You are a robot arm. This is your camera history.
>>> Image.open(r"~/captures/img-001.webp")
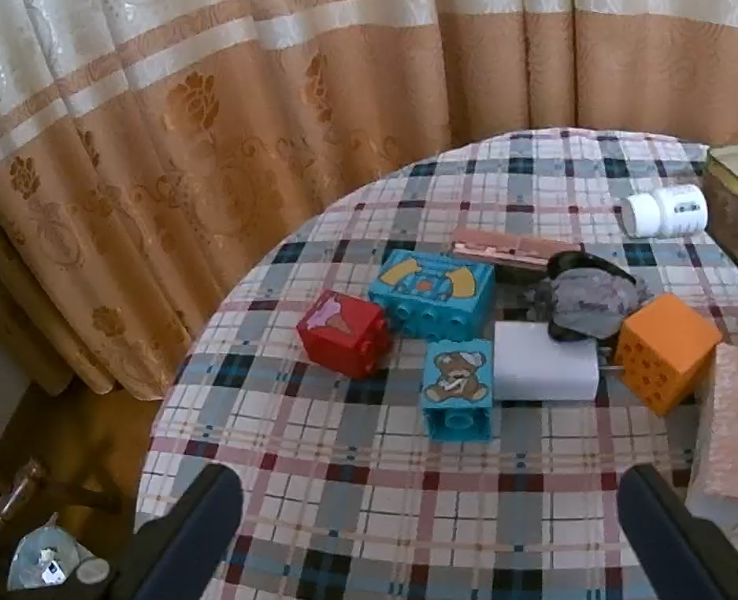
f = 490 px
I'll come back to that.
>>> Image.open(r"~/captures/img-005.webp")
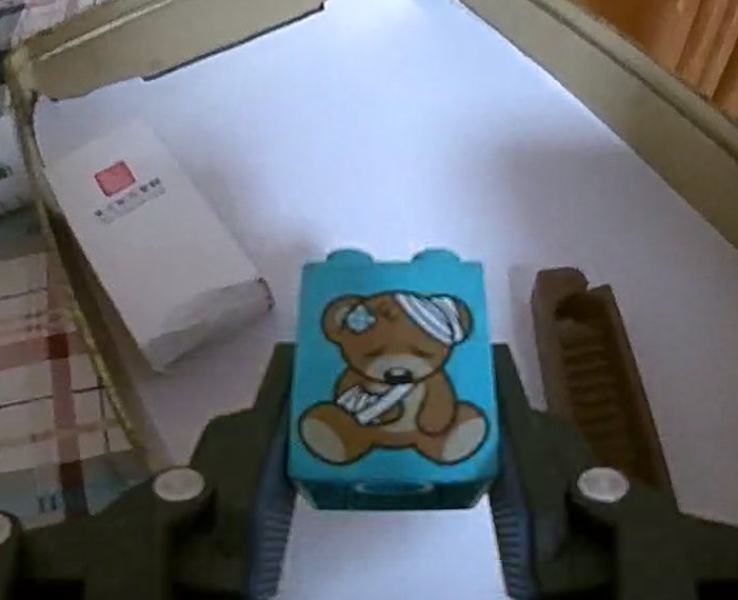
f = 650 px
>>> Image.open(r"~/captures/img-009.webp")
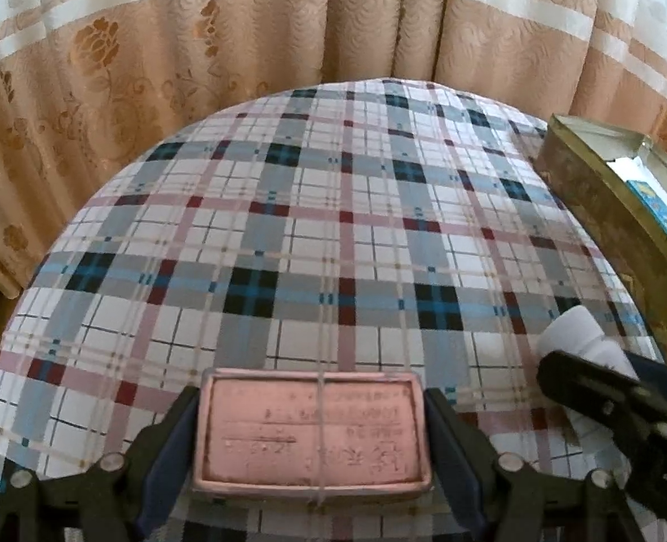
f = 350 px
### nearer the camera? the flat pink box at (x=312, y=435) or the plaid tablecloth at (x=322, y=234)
The flat pink box.

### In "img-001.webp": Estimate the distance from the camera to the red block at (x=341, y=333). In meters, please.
Approx. 0.250 meters.

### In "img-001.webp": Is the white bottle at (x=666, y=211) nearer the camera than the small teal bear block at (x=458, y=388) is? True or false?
False.

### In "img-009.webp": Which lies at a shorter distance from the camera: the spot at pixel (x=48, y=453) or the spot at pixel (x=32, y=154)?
The spot at pixel (x=48, y=453).

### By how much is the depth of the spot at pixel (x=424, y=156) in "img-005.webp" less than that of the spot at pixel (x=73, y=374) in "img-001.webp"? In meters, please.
0.918 meters.

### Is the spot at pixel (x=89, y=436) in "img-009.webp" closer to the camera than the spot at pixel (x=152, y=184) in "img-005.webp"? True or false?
True.

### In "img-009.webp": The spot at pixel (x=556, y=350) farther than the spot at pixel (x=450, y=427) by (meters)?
Approx. 0.022 meters.

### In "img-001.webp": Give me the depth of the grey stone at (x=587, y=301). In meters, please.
Approx. 0.212 meters.

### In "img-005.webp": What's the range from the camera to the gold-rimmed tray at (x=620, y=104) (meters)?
Approx. 0.220 meters.

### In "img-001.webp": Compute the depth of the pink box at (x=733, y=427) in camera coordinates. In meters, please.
Approx. 0.147 meters.

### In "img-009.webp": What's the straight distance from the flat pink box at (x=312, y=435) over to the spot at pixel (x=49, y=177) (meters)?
Approx. 0.645 meters.

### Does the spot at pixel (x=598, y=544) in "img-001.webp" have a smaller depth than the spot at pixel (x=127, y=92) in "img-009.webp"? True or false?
True.

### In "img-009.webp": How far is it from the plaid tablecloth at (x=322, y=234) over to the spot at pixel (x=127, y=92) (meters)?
Approx. 0.455 meters.

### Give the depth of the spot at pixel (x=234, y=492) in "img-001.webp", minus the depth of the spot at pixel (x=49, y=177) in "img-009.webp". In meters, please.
-0.341 meters.

